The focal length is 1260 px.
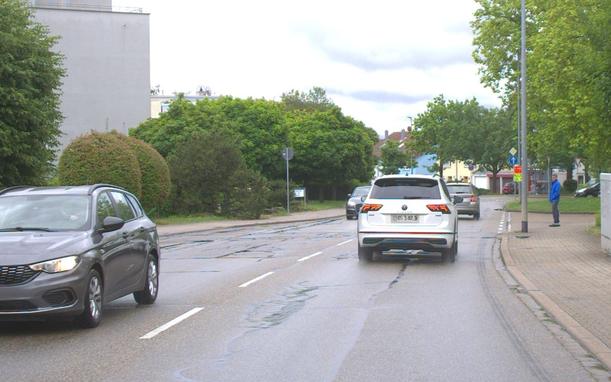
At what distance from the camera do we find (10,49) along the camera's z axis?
33.0m

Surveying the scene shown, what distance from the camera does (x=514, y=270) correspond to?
21489 mm

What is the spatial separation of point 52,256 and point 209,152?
38392 millimetres

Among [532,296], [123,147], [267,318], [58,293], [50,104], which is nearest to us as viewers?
[58,293]

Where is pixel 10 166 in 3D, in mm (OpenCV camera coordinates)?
(-7870, -664, 33734)

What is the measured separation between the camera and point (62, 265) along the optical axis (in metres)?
12.9

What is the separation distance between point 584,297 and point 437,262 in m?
7.34

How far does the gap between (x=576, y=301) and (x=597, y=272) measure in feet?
14.8

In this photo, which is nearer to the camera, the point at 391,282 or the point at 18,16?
the point at 391,282

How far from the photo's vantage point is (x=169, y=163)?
46.4 meters

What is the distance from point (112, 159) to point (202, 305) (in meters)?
29.5

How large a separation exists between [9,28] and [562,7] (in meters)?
37.5

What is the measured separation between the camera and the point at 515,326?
13.2 metres

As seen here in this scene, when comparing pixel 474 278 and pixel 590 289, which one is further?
pixel 474 278

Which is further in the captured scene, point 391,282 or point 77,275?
point 391,282

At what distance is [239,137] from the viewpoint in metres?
52.0

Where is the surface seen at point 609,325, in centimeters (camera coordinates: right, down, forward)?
(318, 139, 1318)

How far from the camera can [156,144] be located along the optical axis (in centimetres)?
4678

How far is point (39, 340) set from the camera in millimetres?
12492

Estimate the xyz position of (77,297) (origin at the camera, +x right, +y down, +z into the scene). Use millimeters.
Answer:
(-2341, 1085, 12929)

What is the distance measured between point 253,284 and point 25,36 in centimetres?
1682

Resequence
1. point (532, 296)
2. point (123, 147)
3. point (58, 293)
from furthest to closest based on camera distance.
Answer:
point (123, 147) → point (532, 296) → point (58, 293)

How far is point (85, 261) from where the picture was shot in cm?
1316
